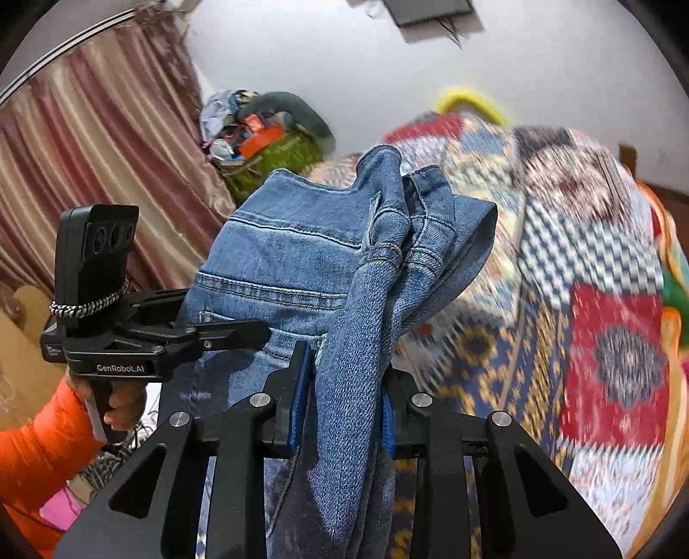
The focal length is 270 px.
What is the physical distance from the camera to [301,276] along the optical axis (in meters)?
0.158

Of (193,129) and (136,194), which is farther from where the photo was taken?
(193,129)

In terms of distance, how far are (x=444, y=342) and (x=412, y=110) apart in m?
1.410

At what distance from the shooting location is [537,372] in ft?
0.590

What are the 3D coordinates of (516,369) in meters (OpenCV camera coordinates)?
(0.159, 0.074, 0.186)

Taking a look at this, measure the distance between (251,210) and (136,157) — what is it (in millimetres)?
1710

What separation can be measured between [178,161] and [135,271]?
78.1cm

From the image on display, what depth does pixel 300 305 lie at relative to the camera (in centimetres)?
15.3

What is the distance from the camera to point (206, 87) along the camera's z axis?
1.472 m

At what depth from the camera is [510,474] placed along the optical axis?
0.042m

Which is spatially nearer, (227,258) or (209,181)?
(227,258)

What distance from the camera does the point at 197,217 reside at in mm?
1505

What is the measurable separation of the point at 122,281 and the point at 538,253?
0.448 m

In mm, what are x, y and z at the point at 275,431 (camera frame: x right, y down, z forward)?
(-18, 42, 67)

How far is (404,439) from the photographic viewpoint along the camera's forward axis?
0.065 m

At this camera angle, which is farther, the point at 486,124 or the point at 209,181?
the point at 209,181

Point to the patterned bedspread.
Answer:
(581, 301)

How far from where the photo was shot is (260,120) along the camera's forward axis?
1298 millimetres
